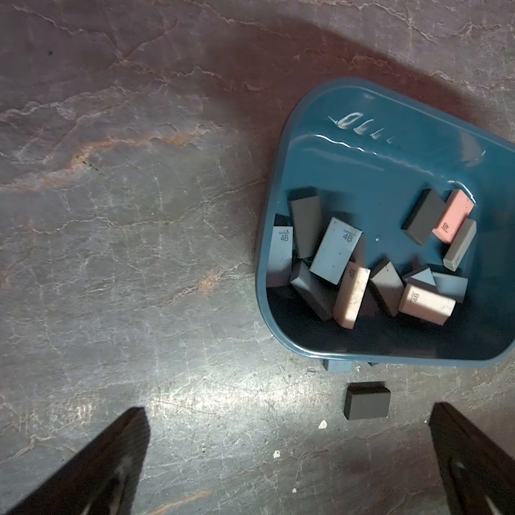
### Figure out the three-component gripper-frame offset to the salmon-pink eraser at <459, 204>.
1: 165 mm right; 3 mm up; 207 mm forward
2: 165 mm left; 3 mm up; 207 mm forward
1

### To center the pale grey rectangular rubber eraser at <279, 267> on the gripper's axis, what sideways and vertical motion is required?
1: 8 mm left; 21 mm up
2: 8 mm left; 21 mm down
2

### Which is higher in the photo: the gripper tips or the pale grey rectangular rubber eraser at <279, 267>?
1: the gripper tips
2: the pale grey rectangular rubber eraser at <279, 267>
2

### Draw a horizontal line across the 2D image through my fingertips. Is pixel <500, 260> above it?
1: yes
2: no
1

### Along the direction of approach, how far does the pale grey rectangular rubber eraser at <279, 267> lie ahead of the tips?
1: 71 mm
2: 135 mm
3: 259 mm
2

